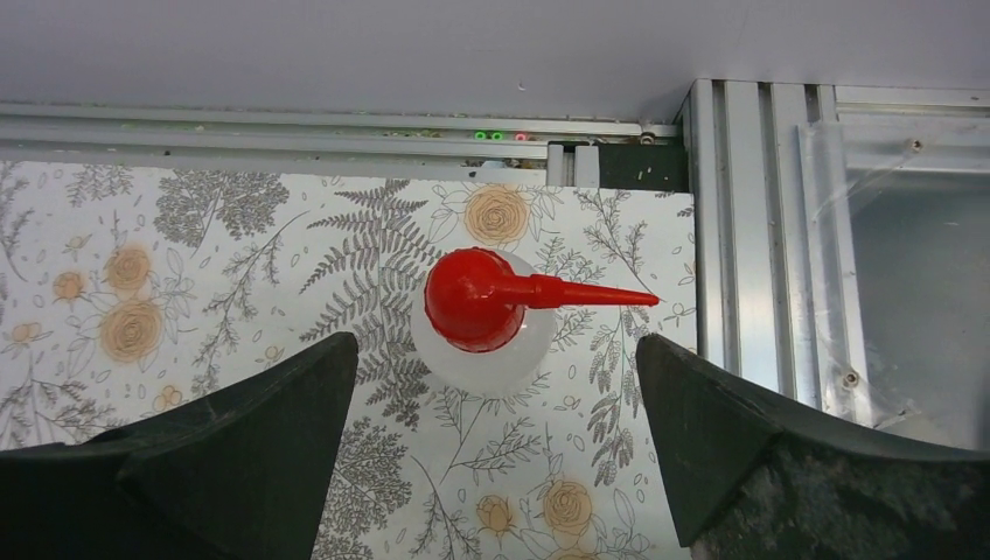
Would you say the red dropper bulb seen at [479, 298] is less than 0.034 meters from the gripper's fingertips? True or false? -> true
